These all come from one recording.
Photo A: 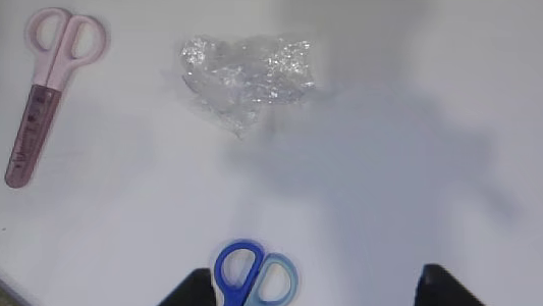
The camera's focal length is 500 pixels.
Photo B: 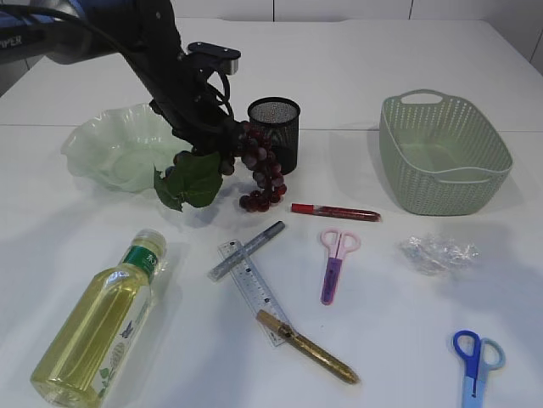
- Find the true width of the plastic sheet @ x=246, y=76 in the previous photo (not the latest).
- around 3.3 inches
